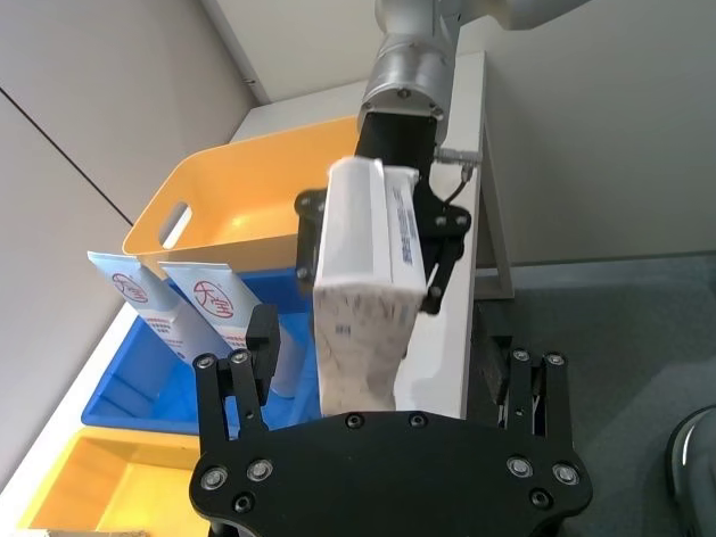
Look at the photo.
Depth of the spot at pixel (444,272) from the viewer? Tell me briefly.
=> The camera is 202 mm from the spot at pixel (444,272).
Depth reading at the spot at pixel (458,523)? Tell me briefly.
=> It's about 91 mm away.
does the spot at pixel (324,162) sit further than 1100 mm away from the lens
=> Nope.
